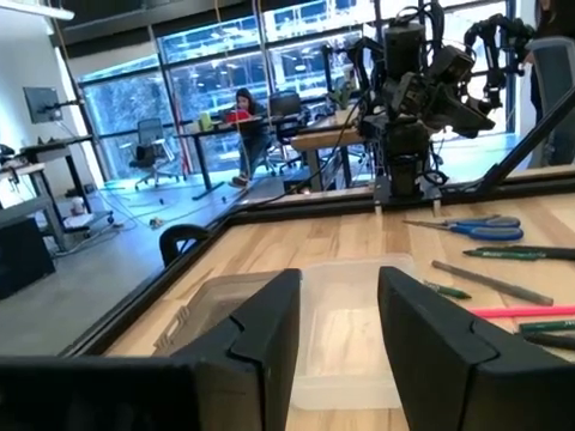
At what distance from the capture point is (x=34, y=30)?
4.563 metres

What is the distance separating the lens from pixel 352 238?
643 mm

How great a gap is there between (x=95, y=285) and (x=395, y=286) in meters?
3.104

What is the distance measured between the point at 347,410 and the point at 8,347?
2552 mm

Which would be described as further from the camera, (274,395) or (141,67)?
(141,67)

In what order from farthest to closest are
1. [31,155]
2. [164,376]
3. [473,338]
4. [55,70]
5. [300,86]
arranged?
[55,70] → [300,86] → [31,155] → [473,338] → [164,376]

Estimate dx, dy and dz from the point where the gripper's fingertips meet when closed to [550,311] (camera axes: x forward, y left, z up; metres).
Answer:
(0.259, -0.245, -0.075)

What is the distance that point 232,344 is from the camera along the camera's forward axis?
6.4 centimetres

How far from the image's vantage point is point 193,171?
4.943 meters

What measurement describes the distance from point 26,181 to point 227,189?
1.908 meters

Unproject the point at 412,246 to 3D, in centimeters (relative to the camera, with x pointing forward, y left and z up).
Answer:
(57.5, -18.8, -4.6)

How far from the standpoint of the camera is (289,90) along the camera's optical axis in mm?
4290

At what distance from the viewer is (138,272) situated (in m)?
2.910

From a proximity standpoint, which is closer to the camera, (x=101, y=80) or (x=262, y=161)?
(x=262, y=161)

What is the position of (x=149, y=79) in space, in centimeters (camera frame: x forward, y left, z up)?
(477.3, 166.9, 164.3)

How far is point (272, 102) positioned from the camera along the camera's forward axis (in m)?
3.903

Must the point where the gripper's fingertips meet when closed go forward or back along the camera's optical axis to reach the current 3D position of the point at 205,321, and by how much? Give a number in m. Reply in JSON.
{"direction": "forward", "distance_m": 0.361}

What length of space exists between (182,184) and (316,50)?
2.286 m

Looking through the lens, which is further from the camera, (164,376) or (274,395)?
(274,395)

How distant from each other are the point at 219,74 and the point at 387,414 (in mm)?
4738

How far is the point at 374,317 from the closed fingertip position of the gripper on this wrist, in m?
0.326

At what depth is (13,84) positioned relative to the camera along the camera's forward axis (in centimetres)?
429.0

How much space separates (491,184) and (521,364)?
726 millimetres

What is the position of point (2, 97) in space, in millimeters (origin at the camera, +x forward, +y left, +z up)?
(4172, 2971, 1233)

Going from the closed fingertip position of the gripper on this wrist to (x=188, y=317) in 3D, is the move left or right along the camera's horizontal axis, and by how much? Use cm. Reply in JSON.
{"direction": "left", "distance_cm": 12.9}

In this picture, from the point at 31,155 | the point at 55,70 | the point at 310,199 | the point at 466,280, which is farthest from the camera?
the point at 55,70

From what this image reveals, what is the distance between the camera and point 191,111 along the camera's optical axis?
4783mm
